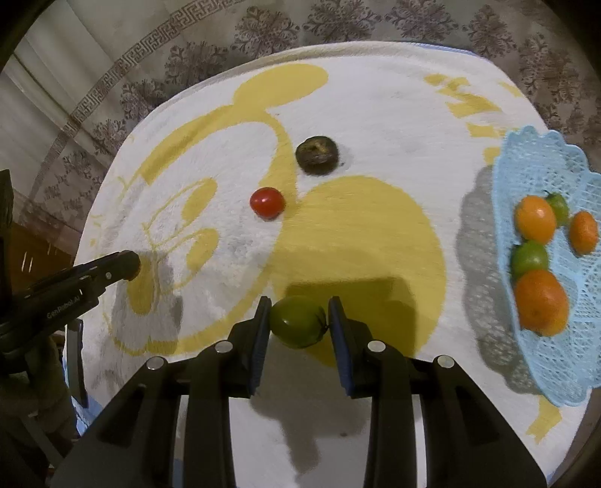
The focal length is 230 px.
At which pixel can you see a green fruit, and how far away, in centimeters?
(296, 324), 10.6 centimeters

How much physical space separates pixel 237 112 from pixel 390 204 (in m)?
0.239

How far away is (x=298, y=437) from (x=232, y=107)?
0.391m

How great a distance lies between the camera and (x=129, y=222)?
10.52 inches

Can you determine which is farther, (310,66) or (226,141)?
(310,66)

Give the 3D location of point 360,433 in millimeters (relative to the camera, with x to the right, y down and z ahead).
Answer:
(44, 135, 120)

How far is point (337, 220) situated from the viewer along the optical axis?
0.182 m

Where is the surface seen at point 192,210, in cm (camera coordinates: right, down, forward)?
(-11.7, -3.9, 23.5)

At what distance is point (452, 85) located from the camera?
0.578 ft

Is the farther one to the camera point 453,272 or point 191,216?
point 191,216

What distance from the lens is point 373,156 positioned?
7.45 inches

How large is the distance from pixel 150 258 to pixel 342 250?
0.705 ft

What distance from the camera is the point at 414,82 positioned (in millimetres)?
199

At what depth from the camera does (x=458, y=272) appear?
0.135 metres

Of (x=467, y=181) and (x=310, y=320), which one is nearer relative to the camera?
(x=310, y=320)

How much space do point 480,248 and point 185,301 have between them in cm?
25.8

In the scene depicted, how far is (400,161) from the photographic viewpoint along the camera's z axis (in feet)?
0.586

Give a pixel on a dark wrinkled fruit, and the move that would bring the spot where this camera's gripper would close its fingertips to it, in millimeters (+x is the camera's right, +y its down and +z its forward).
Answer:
(317, 154), offset (16, -115, 56)

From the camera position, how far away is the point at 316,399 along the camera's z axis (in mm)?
139

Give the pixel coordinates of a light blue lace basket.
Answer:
[533, 158]
